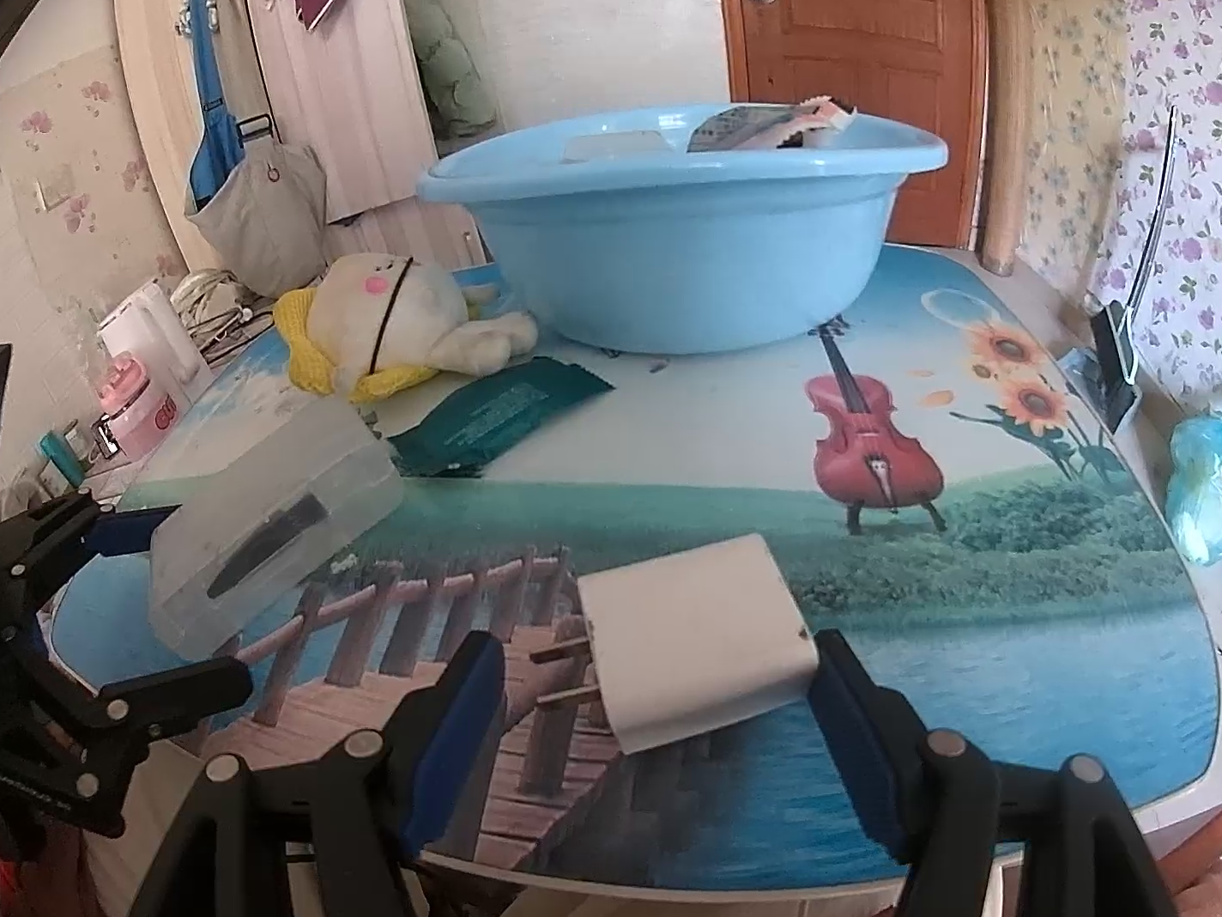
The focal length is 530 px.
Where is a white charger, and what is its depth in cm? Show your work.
Position in the image: (704, 640)
Edges: (594, 669), (799, 610)
Size in pixels = sqrt((799 - 594)**2 + (669 - 610)**2) = 213 px
Real size ~ 4.4 cm
Depth = focal length * real size / size in pixels = 530 * 4.4 / 213 = 10.9 cm
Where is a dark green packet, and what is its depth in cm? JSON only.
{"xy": [497, 416], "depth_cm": 19.3}
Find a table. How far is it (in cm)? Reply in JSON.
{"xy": [1045, 691], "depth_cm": 10.3}
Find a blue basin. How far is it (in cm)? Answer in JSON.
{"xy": [678, 261], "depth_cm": 16.8}
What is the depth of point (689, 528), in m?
0.158
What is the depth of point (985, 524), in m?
0.144
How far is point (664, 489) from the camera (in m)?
0.170
